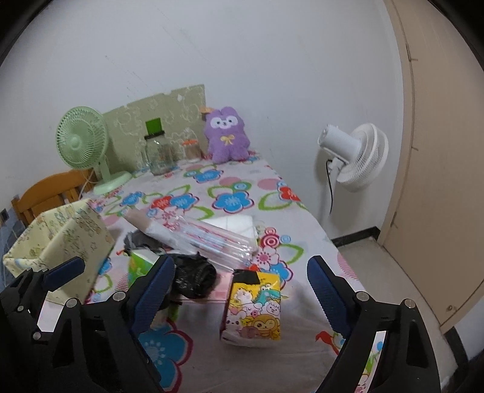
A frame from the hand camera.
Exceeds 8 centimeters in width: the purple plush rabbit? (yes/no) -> yes
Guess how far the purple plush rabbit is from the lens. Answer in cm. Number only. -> 56.3
